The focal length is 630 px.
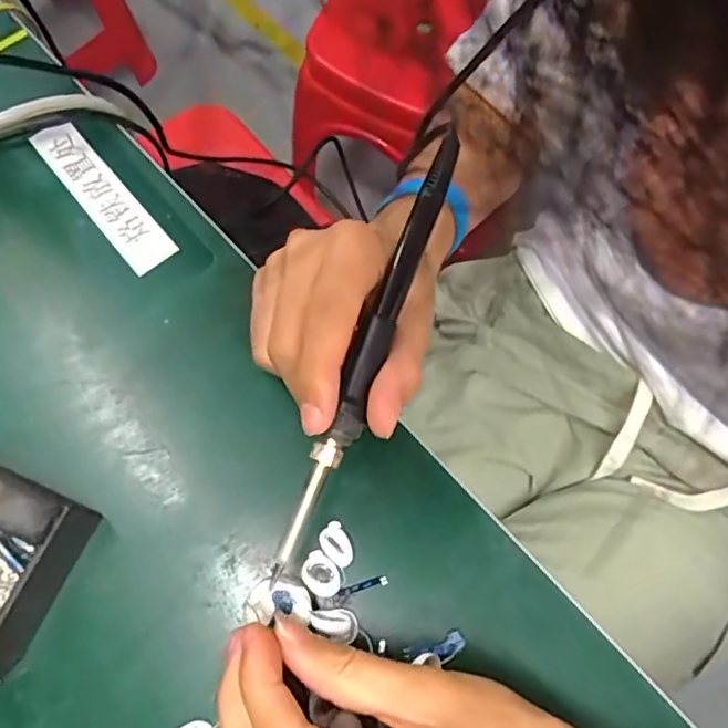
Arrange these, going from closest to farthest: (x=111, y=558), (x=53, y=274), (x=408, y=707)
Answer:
(x=408, y=707) → (x=111, y=558) → (x=53, y=274)

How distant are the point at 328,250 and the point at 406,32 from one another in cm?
66.5

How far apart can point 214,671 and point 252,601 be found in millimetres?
37

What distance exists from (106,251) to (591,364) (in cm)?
34.0

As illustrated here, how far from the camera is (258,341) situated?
28.5 cm

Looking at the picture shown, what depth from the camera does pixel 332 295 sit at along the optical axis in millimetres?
261

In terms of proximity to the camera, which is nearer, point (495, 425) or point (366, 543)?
point (366, 543)

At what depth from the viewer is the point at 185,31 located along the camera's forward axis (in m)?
1.34

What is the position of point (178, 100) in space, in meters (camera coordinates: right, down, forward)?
(-0.418, -0.595, 1.422)

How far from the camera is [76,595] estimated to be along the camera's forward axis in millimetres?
278

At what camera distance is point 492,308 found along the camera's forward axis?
525mm

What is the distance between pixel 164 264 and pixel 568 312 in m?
0.30

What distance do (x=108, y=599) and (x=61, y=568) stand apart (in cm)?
2.6

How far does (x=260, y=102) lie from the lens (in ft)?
4.92

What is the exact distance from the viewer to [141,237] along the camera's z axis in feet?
1.12

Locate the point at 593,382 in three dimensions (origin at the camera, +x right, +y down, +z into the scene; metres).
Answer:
(0.170, 0.013, 0.466)

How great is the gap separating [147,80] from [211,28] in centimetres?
18.4

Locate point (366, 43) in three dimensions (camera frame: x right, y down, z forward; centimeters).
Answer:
(0.4, -41.4, 81.5)

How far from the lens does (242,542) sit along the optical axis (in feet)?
0.95

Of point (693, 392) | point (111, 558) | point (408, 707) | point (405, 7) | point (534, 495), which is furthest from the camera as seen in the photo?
point (405, 7)

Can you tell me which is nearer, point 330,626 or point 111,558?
point 330,626

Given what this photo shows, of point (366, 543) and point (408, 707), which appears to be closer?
point (408, 707)

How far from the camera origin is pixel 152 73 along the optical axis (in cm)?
133.4
